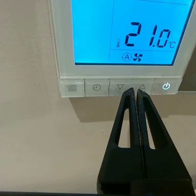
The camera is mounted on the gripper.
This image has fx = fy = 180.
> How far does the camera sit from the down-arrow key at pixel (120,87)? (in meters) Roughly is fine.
approximately 0.12 m
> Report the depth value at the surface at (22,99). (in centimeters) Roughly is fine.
approximately 14 cm
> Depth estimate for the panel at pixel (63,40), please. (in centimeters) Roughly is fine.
approximately 10 cm
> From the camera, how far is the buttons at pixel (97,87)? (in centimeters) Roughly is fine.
approximately 12 cm
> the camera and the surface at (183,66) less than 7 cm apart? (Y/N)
N
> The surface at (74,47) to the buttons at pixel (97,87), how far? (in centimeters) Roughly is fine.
approximately 3 cm
